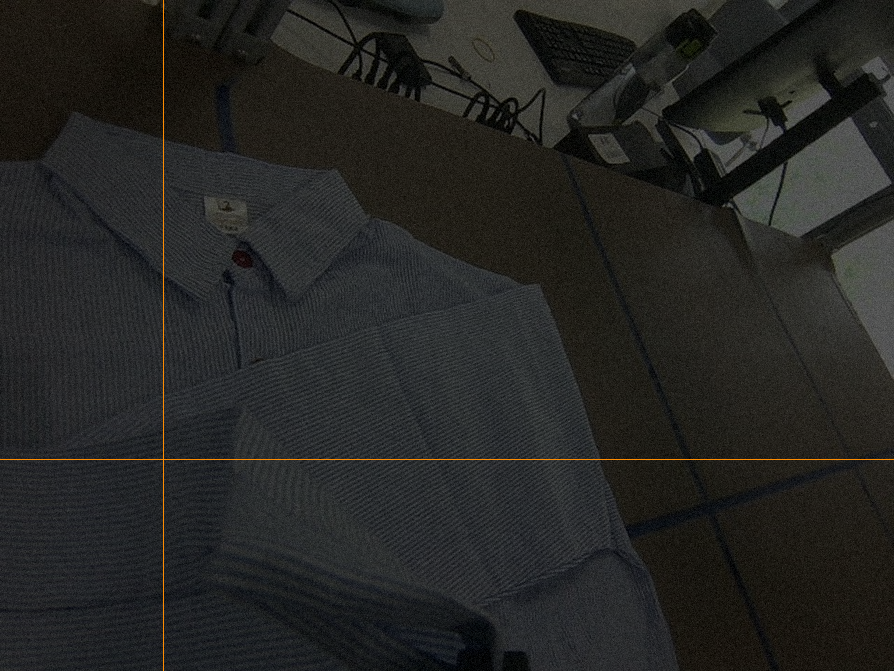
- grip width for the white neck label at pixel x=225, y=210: 25 mm
